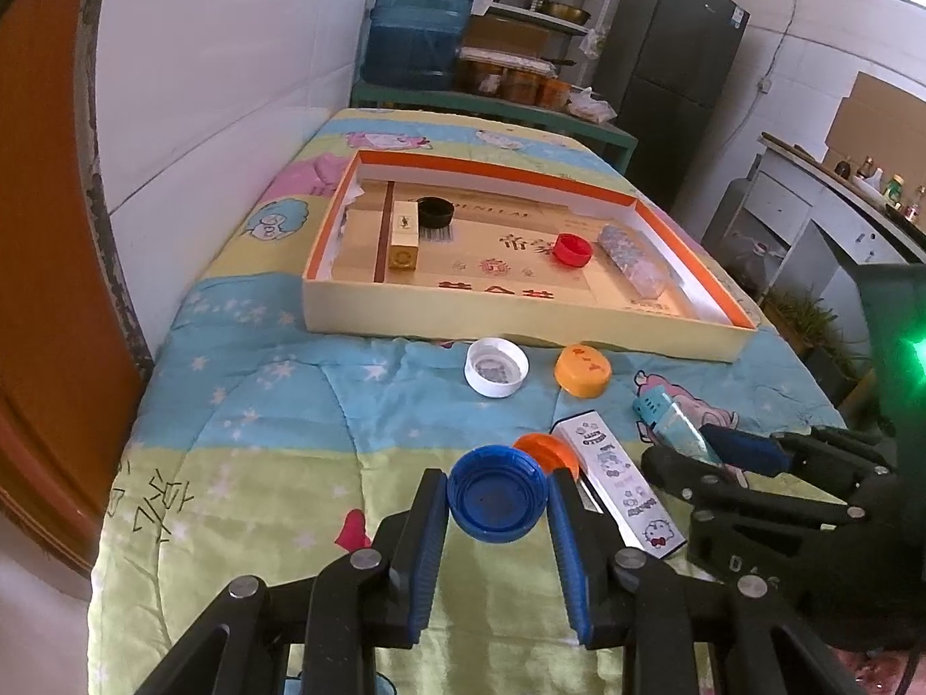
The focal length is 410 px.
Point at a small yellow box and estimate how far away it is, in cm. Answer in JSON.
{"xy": [405, 213], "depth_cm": 25.9}
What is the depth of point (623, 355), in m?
0.238
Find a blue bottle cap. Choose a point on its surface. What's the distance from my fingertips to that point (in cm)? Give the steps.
Where the fingertips would meet: at (497, 480), depth ≈ 13.1 cm
Blue bottle cap: at (498, 490), depth ≈ 12.0 cm
Ahead = object depth − fingertip depth = 12.0 − 13.1 = -1.1 cm
Right of the fingertips ≈ 0.0 cm
Down from the fingertips ≈ 0.0 cm
Total distance = √(ahead² + right² + down²) = √((-1.1)² + 0.0² + 0.0²) = 1.1 cm
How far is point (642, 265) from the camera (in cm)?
30.3
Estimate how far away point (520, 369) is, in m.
0.204
